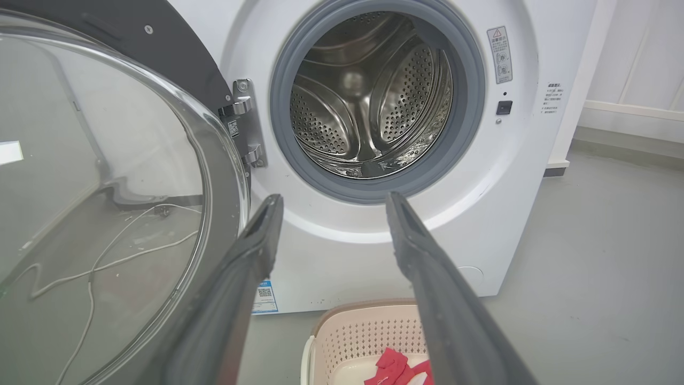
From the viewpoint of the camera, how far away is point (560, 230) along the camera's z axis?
34.19 inches

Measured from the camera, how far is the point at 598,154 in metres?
1.38

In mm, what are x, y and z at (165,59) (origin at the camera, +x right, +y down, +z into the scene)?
(-176, -127, 259)

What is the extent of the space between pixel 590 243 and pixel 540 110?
0.69 metres

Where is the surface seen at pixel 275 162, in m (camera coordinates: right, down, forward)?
(-0.113, -0.039, 0.460)

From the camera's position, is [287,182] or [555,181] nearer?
[287,182]

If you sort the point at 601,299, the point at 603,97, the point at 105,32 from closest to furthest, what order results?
the point at 105,32 < the point at 601,299 < the point at 603,97

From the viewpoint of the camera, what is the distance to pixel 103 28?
0.683 ft

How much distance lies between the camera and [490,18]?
1.191ft

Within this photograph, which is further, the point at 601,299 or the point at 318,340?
the point at 601,299

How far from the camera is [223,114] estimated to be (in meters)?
0.36

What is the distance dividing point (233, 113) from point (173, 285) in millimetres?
237

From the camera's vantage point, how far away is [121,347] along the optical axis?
251mm

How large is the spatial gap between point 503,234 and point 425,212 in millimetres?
177

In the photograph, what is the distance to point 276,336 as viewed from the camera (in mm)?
607

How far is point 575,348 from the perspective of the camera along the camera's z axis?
0.54 m

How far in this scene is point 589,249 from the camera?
784 mm

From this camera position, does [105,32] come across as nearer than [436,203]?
Yes

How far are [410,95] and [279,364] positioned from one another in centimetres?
77.1

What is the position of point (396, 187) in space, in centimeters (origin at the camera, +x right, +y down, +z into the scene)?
(10.5, 0.4, 49.2)

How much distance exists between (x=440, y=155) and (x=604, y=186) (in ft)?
3.74

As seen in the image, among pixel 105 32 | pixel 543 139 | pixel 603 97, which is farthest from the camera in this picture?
pixel 603 97

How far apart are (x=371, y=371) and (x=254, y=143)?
19.58 inches
